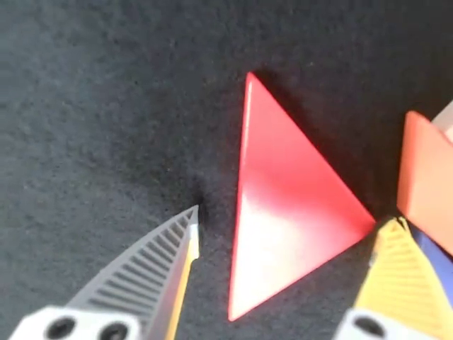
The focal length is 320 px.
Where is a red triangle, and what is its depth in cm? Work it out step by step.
Location: (283, 170)
Opposite edges: (237, 196), (363, 206)
Apparent size = √((363 − 237)² + (206 − 196)²) = 126 px
True size ≈ 4.3 cm
Depth = focal length × true size ÷ apparent size = 320 × 4.3 ÷ 126 = 10.9 cm
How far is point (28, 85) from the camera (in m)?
0.095
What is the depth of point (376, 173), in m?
0.108
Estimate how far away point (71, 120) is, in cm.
9.8
